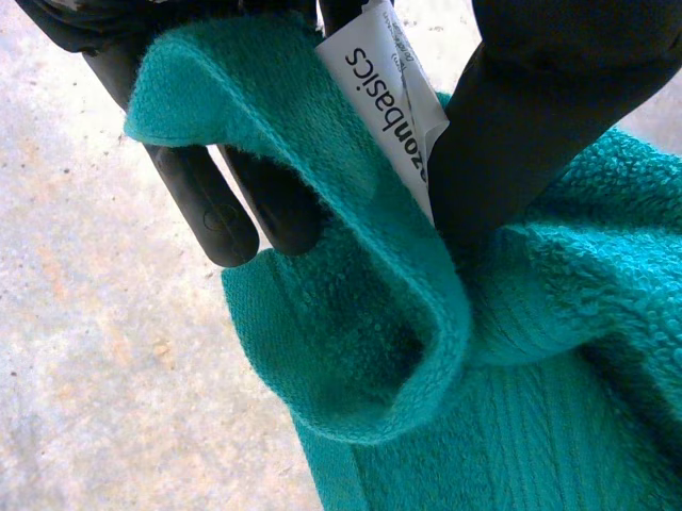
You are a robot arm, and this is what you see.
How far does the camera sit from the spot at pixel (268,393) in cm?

Roughly 69.4 cm

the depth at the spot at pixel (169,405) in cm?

Roughly 65.3 cm

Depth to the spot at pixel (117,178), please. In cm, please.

Roughly 69.8 cm

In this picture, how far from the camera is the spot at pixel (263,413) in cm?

Roughly 68.6 cm

